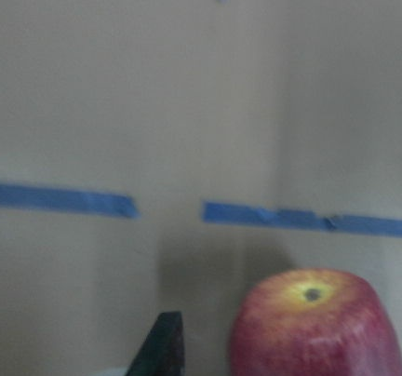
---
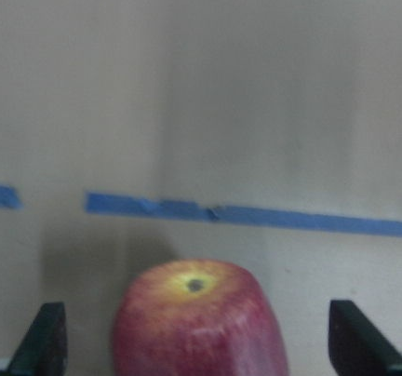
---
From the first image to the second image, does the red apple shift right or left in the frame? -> left
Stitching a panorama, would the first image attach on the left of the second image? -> yes
